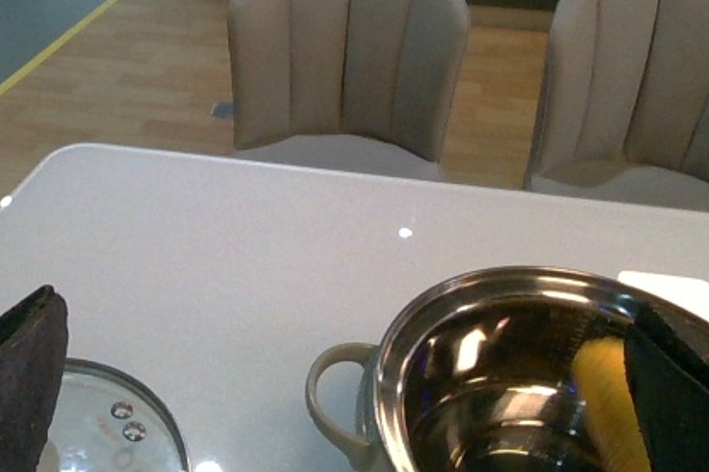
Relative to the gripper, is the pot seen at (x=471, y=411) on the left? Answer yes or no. No.
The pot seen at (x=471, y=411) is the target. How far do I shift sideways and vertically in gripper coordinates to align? Right 4.6 in, down 11.4 in.
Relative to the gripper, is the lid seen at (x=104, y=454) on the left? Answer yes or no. Yes.
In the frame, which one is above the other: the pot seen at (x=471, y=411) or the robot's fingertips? The robot's fingertips.
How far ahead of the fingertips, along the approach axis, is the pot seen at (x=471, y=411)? About 9.1 in.
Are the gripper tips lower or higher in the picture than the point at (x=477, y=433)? Higher.
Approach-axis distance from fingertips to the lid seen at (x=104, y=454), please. About 9.6 in.
